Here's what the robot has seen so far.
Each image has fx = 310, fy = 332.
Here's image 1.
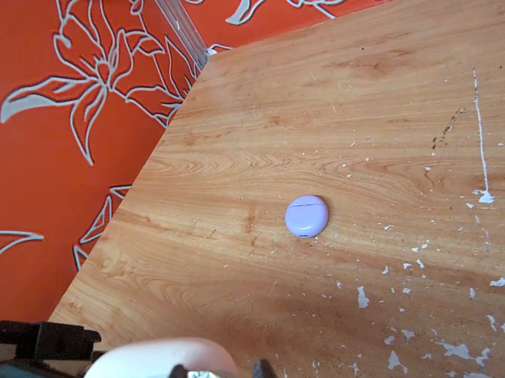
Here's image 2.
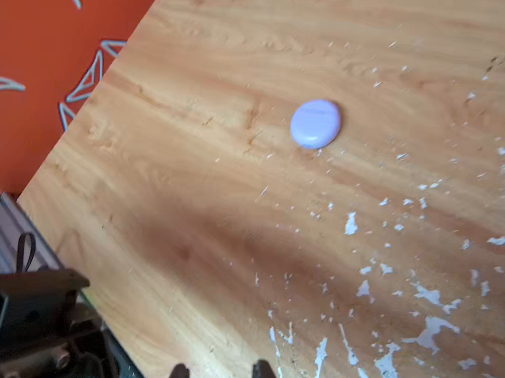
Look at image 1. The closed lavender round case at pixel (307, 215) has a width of 4.8 cm.
